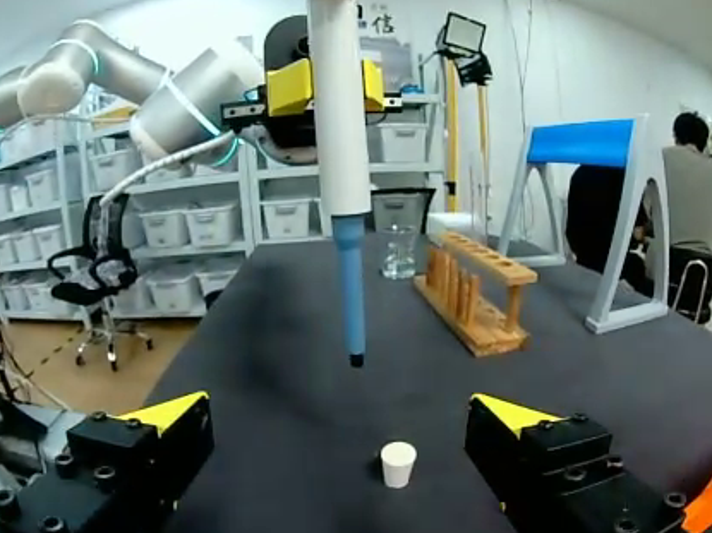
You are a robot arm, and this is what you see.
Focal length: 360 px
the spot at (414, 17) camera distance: 7.4 ft
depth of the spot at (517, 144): 8.4 ft
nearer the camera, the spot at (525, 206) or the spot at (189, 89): The spot at (189, 89)
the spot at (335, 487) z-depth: 0.7 ft
